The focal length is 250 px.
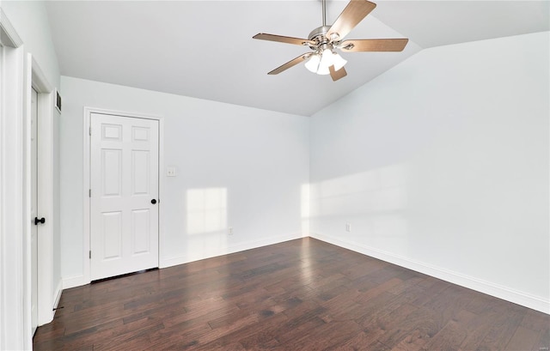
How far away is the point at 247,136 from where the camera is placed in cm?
410

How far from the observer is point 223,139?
3.85 metres

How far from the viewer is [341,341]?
1.95m

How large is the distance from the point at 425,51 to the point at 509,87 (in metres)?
1.02

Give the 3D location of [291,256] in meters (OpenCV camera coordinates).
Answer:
(0.26, 1.24, 3.84)

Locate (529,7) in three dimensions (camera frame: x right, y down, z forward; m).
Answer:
(2.12, -1.40, 2.08)

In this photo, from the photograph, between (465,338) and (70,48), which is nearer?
(465,338)

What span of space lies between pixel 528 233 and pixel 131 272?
4415 mm

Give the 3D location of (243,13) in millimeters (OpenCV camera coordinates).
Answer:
(-289, -1499, 2305)

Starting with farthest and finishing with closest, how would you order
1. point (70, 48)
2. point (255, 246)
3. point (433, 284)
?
1. point (255, 246)
2. point (433, 284)
3. point (70, 48)

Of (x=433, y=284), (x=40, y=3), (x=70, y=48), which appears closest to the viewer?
(x=40, y=3)

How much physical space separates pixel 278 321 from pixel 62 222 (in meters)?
2.57

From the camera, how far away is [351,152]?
4.11 metres

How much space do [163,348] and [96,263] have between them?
170 centimetres

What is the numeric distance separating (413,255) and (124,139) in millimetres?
4016

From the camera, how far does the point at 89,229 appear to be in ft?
9.53

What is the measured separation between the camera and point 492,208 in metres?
2.65

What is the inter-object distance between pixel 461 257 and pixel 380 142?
176 centimetres

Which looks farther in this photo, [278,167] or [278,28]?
[278,167]

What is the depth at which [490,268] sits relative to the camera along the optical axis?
2672mm

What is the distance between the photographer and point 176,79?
3.10 meters

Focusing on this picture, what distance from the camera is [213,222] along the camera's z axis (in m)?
3.78

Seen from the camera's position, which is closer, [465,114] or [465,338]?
[465,338]
